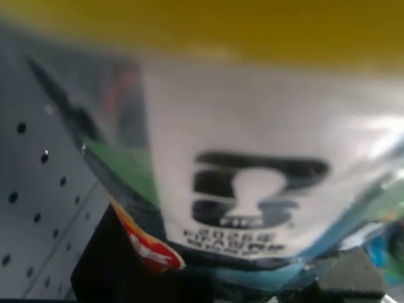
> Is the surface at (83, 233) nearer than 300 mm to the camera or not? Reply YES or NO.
YES
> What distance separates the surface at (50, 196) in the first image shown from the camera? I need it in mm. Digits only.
162
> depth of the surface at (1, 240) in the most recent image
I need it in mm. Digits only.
134
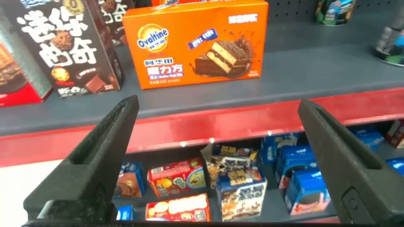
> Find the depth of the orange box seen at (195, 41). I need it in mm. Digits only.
268
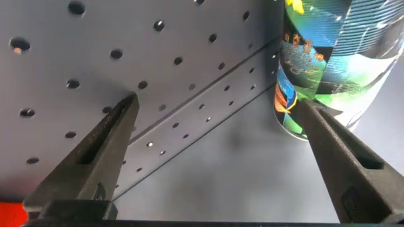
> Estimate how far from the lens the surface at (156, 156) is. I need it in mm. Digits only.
177
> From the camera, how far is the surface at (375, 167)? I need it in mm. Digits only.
80
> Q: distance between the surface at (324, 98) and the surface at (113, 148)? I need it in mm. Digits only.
122
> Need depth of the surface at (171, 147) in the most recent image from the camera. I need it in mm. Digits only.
180
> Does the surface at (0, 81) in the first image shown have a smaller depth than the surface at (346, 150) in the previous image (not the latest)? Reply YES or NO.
NO
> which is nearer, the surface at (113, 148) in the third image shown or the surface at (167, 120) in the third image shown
surface at (113, 148) in the third image shown
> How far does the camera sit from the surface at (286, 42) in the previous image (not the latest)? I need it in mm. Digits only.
406
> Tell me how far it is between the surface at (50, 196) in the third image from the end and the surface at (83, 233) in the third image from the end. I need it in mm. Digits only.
61
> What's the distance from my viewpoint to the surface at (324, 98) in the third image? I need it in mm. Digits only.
126
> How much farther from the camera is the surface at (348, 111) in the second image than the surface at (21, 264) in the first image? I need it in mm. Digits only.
123
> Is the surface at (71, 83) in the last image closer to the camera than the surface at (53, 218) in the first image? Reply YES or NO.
YES
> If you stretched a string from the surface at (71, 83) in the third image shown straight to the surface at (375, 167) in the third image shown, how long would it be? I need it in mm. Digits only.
141
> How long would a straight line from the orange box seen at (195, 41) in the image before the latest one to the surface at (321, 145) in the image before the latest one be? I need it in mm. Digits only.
212
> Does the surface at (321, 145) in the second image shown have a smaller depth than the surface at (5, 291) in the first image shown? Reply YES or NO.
YES
